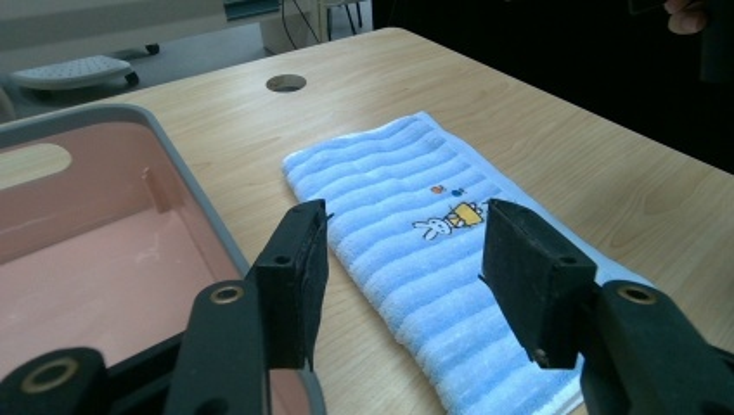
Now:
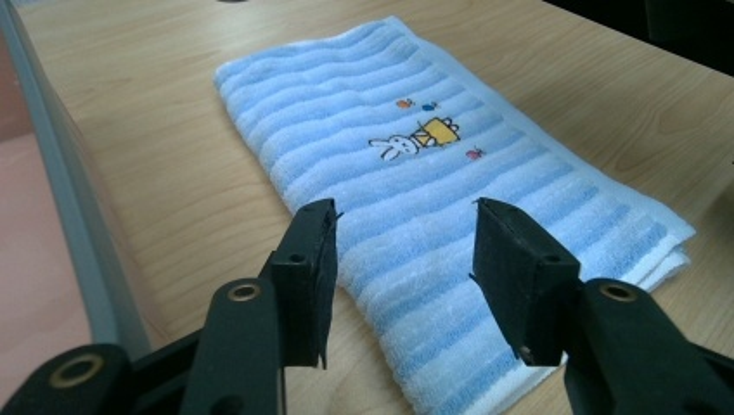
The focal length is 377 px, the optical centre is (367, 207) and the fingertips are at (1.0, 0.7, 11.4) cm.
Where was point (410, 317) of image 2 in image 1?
[458, 369]
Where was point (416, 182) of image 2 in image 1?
[452, 258]
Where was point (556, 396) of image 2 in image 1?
out of view
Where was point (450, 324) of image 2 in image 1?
[488, 374]
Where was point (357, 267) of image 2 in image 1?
[415, 329]
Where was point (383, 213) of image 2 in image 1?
[430, 285]
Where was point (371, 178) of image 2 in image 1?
[418, 256]
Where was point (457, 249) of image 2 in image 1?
[489, 315]
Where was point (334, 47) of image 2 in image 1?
[377, 138]
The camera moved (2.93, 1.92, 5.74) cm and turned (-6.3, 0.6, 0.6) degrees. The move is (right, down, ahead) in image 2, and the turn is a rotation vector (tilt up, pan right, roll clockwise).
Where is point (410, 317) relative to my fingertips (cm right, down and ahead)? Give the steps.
Same point in image 1: (458, 369)
Lens distortion: small
With the camera's turn undone = (458, 369) rotated by (6.3, -0.6, -0.6) degrees = (452, 321)
Disparity in x = 452 - 410 = 42 px
Pixels from centre = 452 - 367 = 85 px
Depth = (focal length * move right - pixels from centre * move ahead) / disparity = (377 * 2.93 - 85 * 5.74) / 42 = (1104.61 - 487.9) / 42 = 616.71 / 42 = 14.7 cm
Right of the camera = (x - centre x) * depth / focal length = (410 - 367) * 14.7 / 377 = 1.7 cm
Down from the camera = (y - centre y) * depth / focal length = (317 - 207) * 14.7 / 377 = 4.3 cm
Offset = (right, down, depth) - fingertips = (1.7, 4.3, 14.7) - (1.0, 0.7, 11.4) = (0.7, 3.6, 3.3) cm
Between the fingers? no
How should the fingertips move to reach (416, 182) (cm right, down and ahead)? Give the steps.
Same point in image 1: (452, 258)
Lens distortion: small
With the camera's turn undone = (452, 258) rotated by (6.3, -0.6, -0.6) degrees = (447, 215)
Disparity in y = 215 - 182 = 33 px
Pixels from centre = 215 - 207 = 8 px
Depth = (focal length * move down - pixels from centre * move ahead) / disparity = (377 * 1.92 - 8 * 5.74) / 33 = (723.84 - 45.92) / 33 = 677.92 / 33 = 20.5 cm
Right of the camera = (x - centre x) * depth / focal length = (416 - 367) * 20.5 / 377 = 2.7 cm
Down from the camera = (y - centre y) * depth / focal length = (182 - 207) * 20.5 / 377 = -1.4 cm
Offset = (right, down, depth) - fingertips = (2.7, -1.4, 20.5) - (1.0, 0.7, 11.4) = (1.7, -2.1, 9.1) cm
Between the fingers? no
